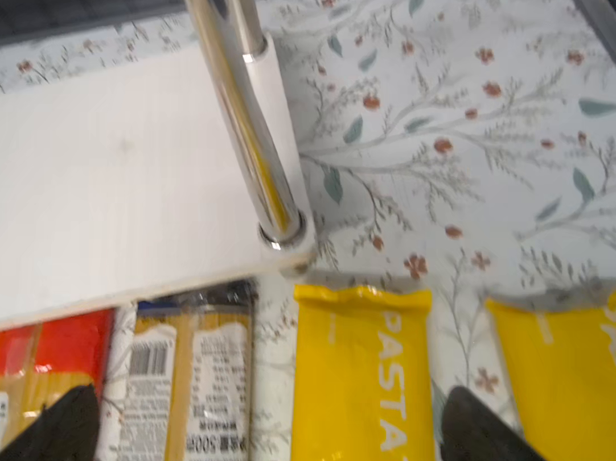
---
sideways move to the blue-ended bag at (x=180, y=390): left 6 centimetres
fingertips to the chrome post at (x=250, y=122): left 1 centimetre, up 4 centimetres, forward 10 centimetres
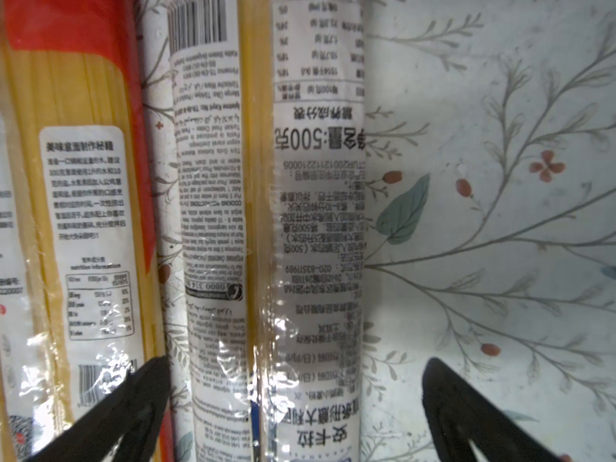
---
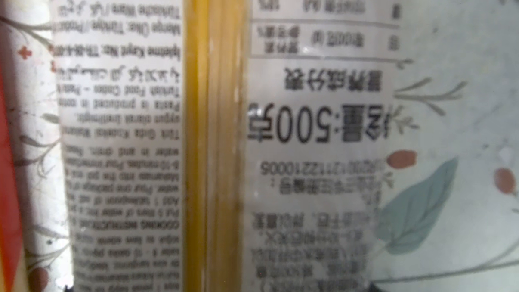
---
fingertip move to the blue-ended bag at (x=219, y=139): left 0 centimetres, up 6 centimetres, back 1 centimetre
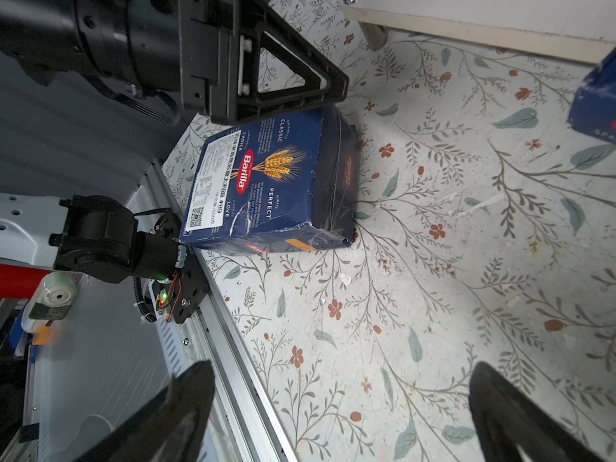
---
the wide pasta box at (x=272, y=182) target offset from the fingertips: left 7 centimetres, up 1 centimetre, forward 19 centimetres
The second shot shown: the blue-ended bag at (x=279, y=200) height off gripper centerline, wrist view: up 5 centimetres
